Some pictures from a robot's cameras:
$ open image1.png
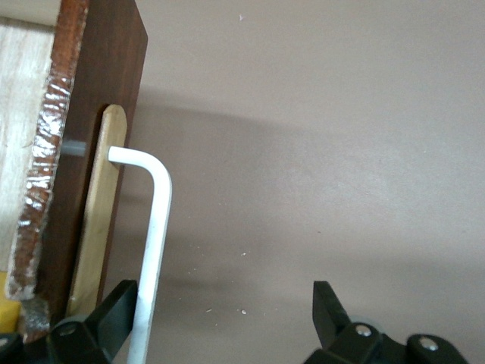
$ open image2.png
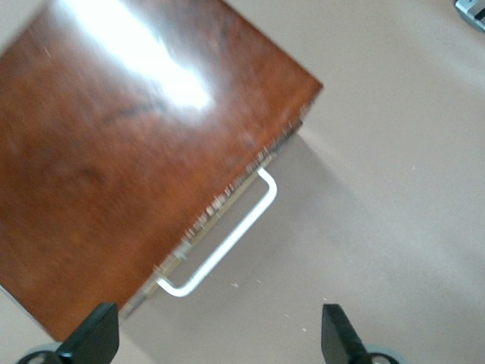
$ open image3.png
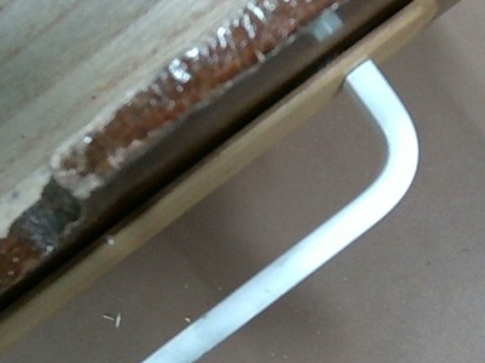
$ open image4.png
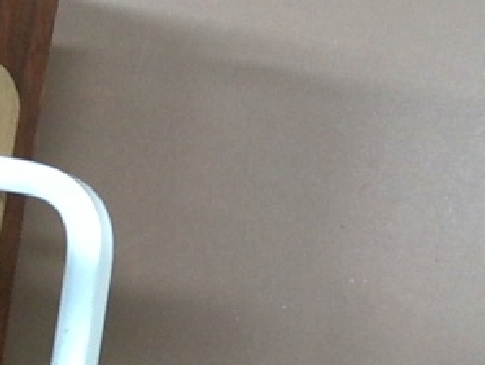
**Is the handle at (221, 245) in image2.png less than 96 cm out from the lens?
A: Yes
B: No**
A: Yes

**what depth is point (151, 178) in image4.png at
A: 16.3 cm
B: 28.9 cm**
B: 28.9 cm

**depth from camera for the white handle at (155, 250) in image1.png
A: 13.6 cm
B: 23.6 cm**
A: 13.6 cm

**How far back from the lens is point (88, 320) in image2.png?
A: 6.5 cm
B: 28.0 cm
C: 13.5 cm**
C: 13.5 cm

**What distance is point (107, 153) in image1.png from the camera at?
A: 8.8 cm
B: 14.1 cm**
B: 14.1 cm

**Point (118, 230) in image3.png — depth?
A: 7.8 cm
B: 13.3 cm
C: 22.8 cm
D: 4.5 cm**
B: 13.3 cm

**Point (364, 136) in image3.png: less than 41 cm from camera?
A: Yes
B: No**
A: Yes

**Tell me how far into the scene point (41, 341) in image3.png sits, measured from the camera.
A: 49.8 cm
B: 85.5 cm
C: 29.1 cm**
C: 29.1 cm

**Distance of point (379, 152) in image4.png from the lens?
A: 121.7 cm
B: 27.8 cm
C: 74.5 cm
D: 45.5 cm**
B: 27.8 cm

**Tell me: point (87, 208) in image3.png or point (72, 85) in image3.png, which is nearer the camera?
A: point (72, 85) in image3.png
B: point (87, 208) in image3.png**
B: point (87, 208) in image3.png

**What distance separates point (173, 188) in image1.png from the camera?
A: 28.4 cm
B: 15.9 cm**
A: 28.4 cm

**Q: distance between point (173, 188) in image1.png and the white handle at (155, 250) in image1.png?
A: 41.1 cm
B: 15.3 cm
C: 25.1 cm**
B: 15.3 cm

